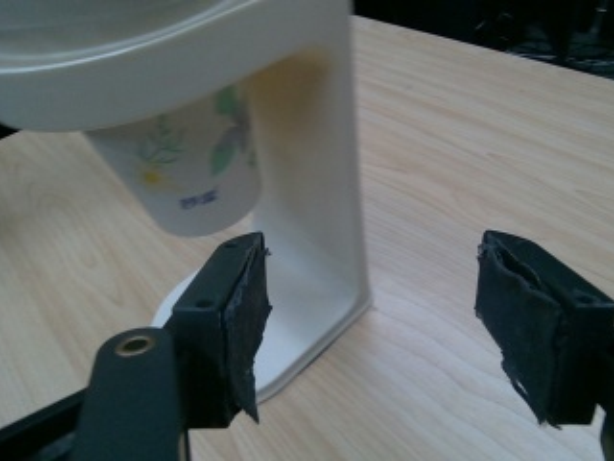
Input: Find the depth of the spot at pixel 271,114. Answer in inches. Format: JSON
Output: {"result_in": 7.7}
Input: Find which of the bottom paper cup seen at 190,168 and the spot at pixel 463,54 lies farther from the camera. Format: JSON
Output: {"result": "spot at pixel 463,54"}
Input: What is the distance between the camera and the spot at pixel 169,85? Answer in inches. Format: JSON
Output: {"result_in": 4.9}
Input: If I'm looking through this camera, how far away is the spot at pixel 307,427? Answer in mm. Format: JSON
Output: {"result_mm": 215}
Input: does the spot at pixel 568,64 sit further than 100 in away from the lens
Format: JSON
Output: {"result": false}
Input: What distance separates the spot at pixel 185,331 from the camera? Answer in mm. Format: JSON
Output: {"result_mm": 71}
